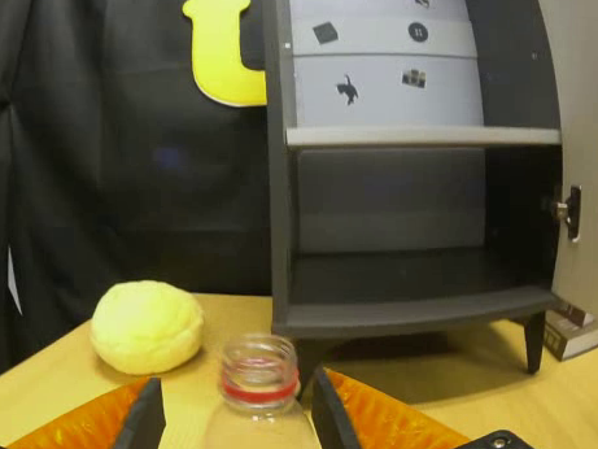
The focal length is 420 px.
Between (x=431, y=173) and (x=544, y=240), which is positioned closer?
(x=544, y=240)

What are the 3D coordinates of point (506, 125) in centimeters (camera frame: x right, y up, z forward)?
(33.3, 16.4, 57.4)

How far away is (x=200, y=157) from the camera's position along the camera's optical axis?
938mm

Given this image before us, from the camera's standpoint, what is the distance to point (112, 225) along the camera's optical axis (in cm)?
97.8

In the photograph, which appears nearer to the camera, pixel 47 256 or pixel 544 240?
pixel 544 240

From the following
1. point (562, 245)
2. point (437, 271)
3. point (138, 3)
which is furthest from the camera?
point (138, 3)

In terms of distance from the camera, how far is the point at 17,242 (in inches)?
39.14

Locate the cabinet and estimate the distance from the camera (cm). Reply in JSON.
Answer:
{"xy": [407, 84], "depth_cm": 66.9}

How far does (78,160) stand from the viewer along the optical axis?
0.949 m

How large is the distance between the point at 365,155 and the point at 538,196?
31.7 cm

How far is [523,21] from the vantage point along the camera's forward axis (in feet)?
1.438

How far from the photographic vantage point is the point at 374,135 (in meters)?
0.417

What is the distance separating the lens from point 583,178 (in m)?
0.371

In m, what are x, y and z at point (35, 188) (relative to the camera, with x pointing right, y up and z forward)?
(-0.740, 0.099, 0.992)

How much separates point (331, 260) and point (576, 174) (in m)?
0.420

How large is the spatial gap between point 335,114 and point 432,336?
18.06 inches

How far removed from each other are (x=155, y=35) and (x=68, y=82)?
0.946 ft

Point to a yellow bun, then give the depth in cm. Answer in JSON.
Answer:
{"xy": [147, 326], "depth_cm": 54.8}

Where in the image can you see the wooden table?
[576, 415]

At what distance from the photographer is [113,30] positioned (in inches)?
35.57
